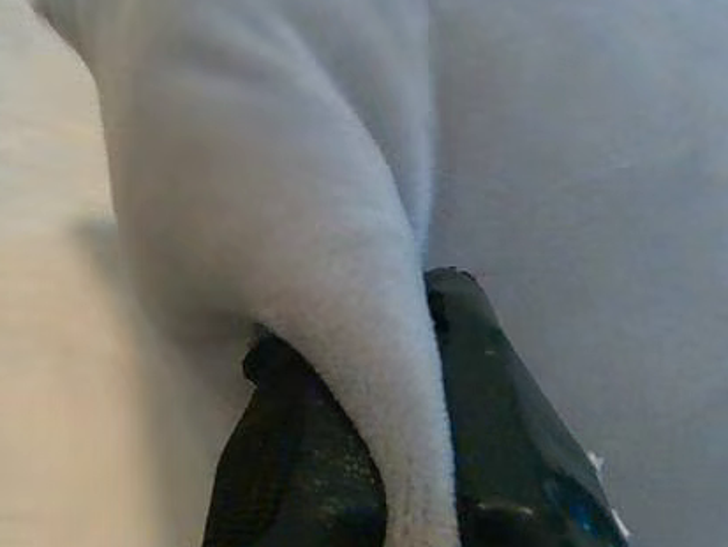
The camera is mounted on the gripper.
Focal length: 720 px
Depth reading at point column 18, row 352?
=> Approx. 363 mm
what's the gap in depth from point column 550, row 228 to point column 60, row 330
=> Approx. 269 mm
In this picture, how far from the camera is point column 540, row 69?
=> Approx. 123 mm
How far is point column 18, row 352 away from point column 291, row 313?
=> Approx. 340 mm
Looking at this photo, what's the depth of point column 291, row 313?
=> Approx. 72 mm
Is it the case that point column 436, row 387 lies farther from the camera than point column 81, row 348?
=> No
